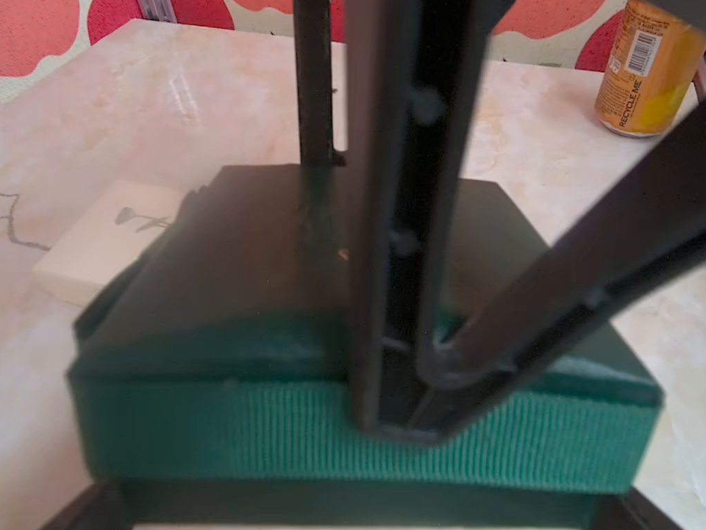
What is the current distance between the fingertips and the flat white box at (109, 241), in meters? Number only. 0.278
